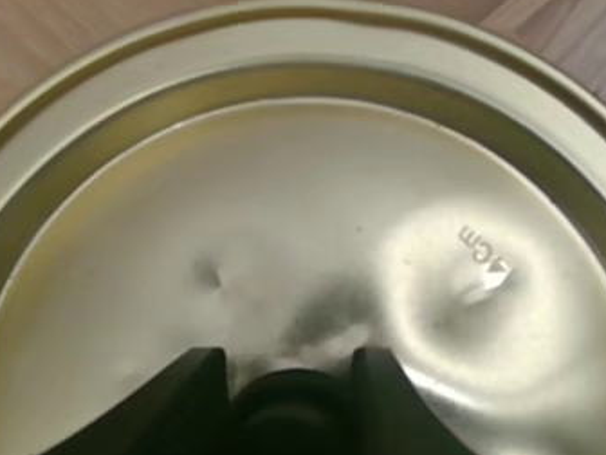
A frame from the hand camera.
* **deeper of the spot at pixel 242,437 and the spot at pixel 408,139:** the spot at pixel 408,139
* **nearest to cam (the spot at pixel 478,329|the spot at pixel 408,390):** the spot at pixel 408,390
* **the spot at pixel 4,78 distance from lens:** 21.2 cm
